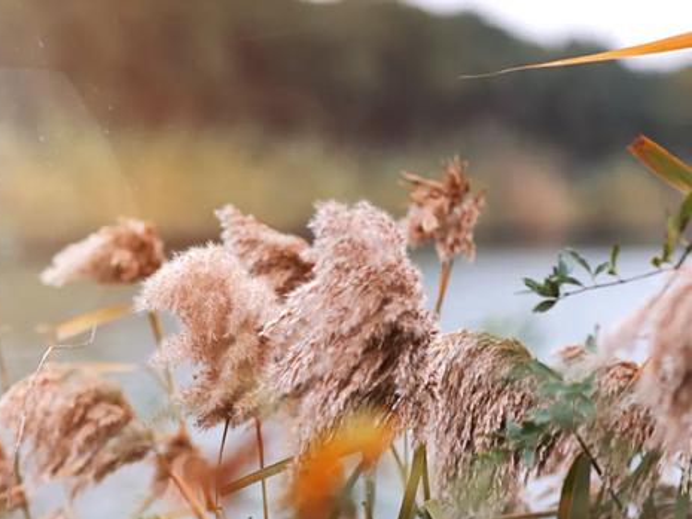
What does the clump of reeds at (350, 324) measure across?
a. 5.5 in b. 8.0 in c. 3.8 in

a

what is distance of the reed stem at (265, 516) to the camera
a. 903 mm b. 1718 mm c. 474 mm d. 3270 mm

b

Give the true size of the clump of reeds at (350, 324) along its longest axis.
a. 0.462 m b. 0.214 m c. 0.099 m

b

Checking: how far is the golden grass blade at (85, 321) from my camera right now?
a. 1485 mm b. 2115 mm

b

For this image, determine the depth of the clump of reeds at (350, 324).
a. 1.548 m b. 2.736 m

a

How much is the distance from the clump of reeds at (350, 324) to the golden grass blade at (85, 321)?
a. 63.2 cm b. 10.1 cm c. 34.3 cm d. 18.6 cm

a

